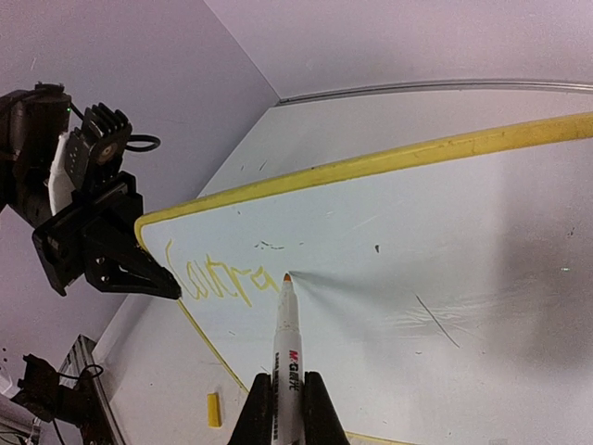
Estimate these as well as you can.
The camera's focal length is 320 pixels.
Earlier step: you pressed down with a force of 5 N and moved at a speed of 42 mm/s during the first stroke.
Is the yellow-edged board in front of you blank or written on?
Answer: Written on
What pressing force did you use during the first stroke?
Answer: You used a pressing force of 5 N.
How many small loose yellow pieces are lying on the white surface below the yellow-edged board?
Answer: There is one small loose yellow piece.
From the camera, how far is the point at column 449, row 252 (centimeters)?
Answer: 10.2 cm
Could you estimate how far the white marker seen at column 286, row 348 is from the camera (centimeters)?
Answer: 10.5 cm
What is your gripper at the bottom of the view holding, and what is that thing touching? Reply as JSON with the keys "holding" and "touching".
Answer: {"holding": "white marker", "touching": "white board"}
